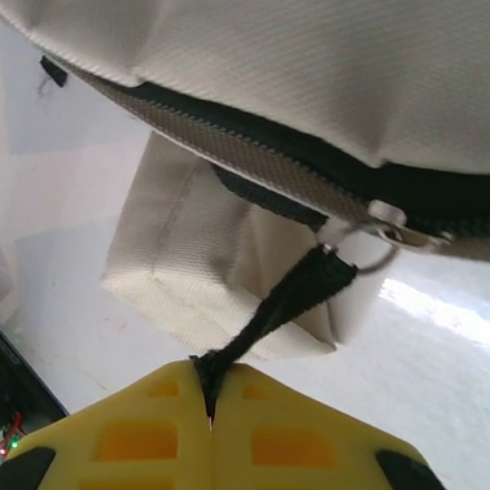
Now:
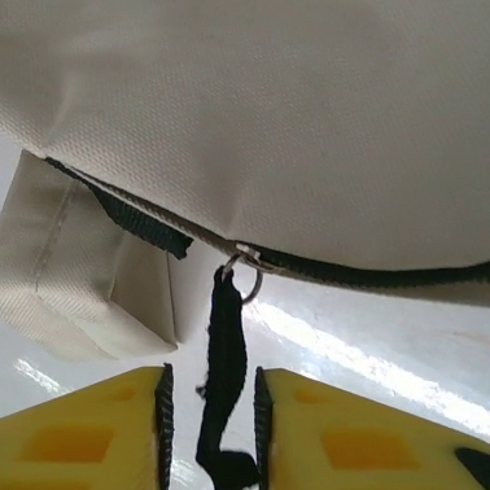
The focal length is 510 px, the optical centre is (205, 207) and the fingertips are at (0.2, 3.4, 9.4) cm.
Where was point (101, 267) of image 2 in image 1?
[220, 243]
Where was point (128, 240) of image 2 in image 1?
[257, 212]
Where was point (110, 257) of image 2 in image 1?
[232, 232]
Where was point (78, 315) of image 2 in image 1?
[199, 301]
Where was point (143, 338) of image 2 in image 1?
[287, 335]
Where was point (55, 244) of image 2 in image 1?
[175, 221]
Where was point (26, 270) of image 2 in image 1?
[145, 250]
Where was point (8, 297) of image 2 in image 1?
[130, 281]
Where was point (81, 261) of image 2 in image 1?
[198, 237]
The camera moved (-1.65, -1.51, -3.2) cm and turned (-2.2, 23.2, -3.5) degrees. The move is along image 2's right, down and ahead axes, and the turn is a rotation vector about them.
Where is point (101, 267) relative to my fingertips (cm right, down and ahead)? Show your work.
Same point in image 1: (220, 243)
Lens distortion: small
Corrected for the turn = (220, 243) rotated by (2.2, -23.2, 3.5) degrees = (2, 219)
Shift in x = 2 − 101 = -99 px
Pixels from centre = 2 − 205 = -203 px
Depth = (focal length × move right − pixels from centre × move ahead) ÷ shift = (510 × (-1.65) − (-203) × (-3.2)) ÷ (-99) = (-841.5 − 649.6) ÷ (-99) = -1491.1 ÷ (-99) = 15.1 cm
Right of the camera = (x − centre x) × depth ÷ focal length = (101 − 205) × 15.1 ÷ 510 = -3.1 cm
Down from the camera = (y − centre y) × depth ÷ focal length = (267 − 207) × 15.1 ÷ 510 = 1.8 cm
From the fingertips = (right, down, depth) − fingertips = (-3.1, 1.8, 15.1) − (0.2, 3.4, 9.4) = (-3.3, -1.6, 5.7) cm
Between the fingers? no
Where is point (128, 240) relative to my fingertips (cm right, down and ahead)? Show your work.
Same point in image 1: (257, 212)
Lens distortion: small
Corrected for the turn = (257, 212) rotated by (2.2, -23.2, 3.5) degrees = (46, 189)
Shift in x = 46 − 128 = -82 px
Pixels from centre = 46 − 205 = -159 px
Depth = (focal length × move right − pixels from centre × move ahead) ÷ shift = (510 × (-1.65) − (-159) × (-3.2)) ÷ (-82) = (-841.5 − 508.8) ÷ (-82) = -1350.3 ÷ (-82) = 16.5 cm
Right of the camera = (x − centre x) × depth ÷ focal length = (128 − 205) × 16.5 ÷ 510 = -2.5 cm
Down from the camera = (y − centre y) × depth ÷ focal length = (240 − 207) × 16.5 ÷ 510 = 1.1 cm
From the fingertips = (right, down, depth) − fingertips = (-2.5, 1.1, 16.5) − (0.2, 3.4, 9.4) = (-2.7, -2.3, 7.1) cm
Between the fingers? no
